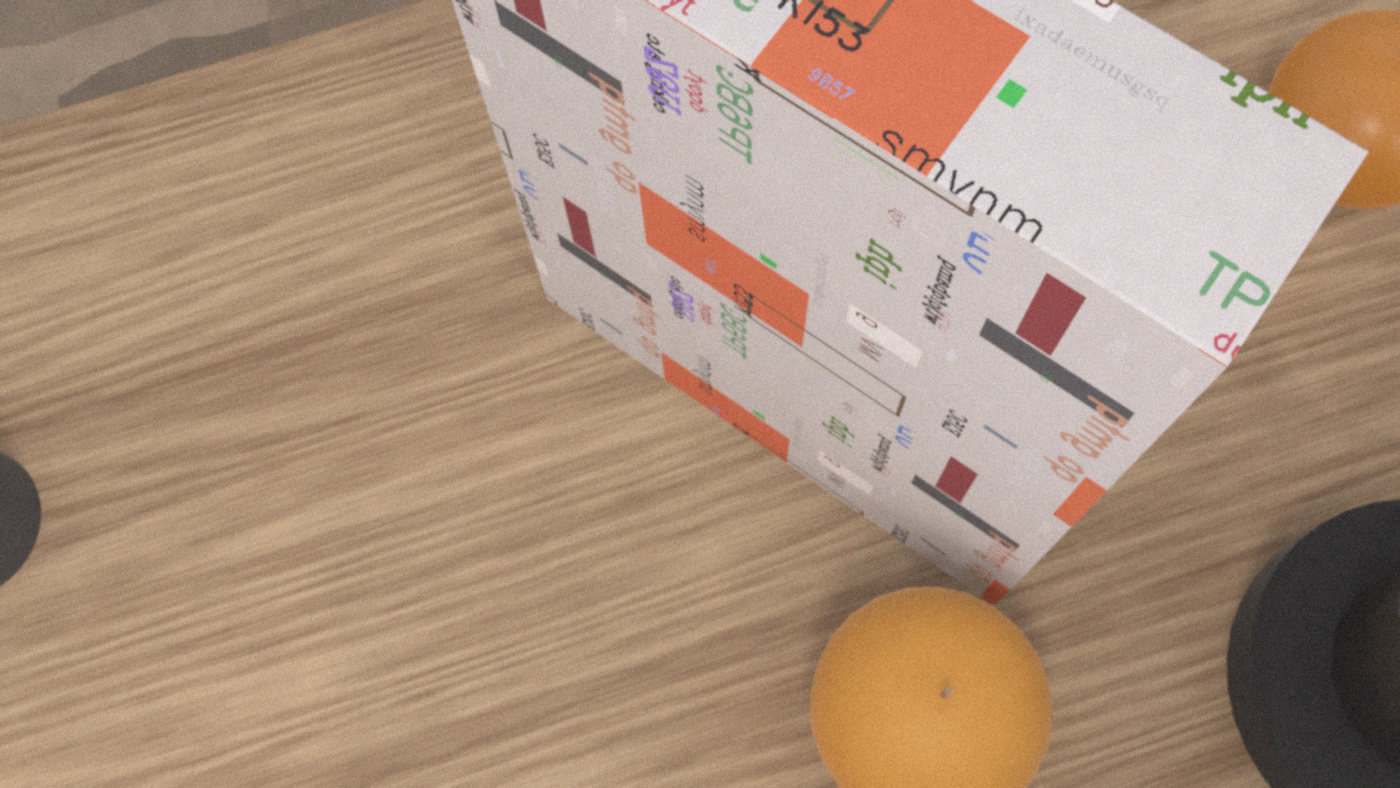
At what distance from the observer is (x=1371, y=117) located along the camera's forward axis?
551mm

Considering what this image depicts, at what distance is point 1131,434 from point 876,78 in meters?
0.104

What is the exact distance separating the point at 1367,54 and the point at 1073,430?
267mm

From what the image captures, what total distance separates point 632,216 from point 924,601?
0.161m

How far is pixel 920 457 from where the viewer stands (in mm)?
470

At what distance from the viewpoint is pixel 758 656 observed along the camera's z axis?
0.560 meters

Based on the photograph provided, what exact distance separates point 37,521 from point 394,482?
0.134 meters

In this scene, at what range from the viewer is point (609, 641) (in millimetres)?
563

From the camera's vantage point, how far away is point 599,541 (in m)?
0.574

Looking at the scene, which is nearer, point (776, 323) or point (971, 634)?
point (776, 323)

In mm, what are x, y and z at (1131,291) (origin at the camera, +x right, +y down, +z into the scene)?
(85, -20, 303)

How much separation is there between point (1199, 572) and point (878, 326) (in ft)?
0.758

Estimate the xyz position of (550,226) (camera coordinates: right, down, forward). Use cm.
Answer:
(-5.0, -5.6, 51.5)

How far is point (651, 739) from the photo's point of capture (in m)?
0.552

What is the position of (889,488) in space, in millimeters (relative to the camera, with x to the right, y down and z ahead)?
(64, 32, 521)

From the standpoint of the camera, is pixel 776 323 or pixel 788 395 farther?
pixel 788 395

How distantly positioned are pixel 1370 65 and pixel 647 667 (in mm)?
338

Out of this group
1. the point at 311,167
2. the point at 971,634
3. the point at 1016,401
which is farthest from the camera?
the point at 311,167

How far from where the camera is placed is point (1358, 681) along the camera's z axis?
1.639 feet

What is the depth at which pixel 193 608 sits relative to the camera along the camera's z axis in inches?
22.41

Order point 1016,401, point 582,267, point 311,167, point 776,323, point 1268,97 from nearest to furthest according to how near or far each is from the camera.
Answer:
point 1268,97, point 1016,401, point 776,323, point 582,267, point 311,167

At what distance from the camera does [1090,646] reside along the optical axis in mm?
559
